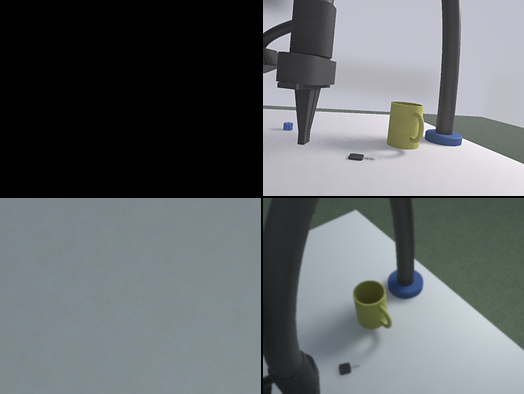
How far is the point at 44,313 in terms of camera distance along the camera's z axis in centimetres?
14.3

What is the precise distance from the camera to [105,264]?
13.8 cm

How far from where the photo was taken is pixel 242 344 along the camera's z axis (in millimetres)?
144

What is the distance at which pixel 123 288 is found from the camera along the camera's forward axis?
14.0 centimetres

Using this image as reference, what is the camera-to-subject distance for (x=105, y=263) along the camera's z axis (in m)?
0.14

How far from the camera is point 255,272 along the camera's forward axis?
0.14 metres
